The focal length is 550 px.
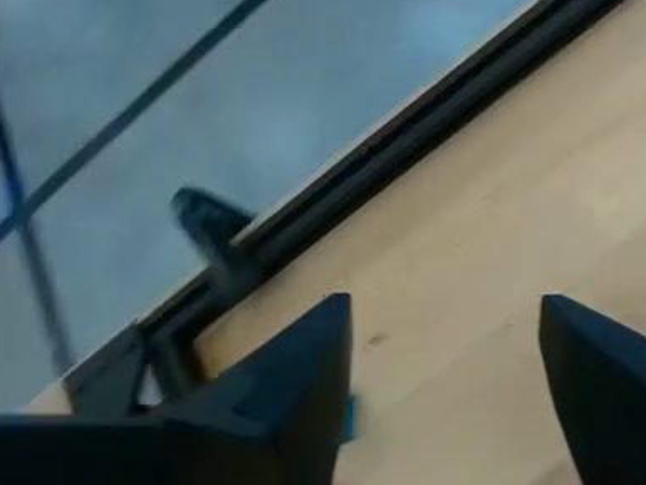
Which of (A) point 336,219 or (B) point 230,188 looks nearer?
(A) point 336,219

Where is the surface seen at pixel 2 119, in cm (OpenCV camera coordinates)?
(-113.3, -43.9, 205.3)

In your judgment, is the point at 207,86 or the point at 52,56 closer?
the point at 207,86

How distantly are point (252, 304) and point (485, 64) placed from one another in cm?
18.3

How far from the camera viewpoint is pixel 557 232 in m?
0.246

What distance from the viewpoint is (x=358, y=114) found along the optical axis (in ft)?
4.460

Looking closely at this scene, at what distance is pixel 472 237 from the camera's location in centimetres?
26.5

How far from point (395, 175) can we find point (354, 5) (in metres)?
1.310

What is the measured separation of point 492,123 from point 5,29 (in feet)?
8.058

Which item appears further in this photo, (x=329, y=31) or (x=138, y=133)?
(x=138, y=133)

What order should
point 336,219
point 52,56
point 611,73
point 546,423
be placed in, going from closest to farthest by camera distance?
point 546,423, point 611,73, point 336,219, point 52,56

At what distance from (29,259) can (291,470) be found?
6.354ft

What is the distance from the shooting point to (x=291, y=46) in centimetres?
152.0

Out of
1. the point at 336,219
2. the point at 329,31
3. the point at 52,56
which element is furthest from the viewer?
the point at 52,56

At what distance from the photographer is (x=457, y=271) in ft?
0.870

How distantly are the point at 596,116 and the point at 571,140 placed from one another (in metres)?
0.017

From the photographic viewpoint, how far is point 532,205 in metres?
0.255

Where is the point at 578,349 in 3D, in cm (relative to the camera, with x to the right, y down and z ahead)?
(4.1, 1.7, 8.4)

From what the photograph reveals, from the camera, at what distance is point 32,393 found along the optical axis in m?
1.610

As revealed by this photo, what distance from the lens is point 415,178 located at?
288 millimetres

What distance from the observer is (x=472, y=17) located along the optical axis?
4.196 feet

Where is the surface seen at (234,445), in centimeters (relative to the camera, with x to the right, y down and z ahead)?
(-0.8, 1.8, 5.1)

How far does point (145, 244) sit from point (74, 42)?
90.3 centimetres
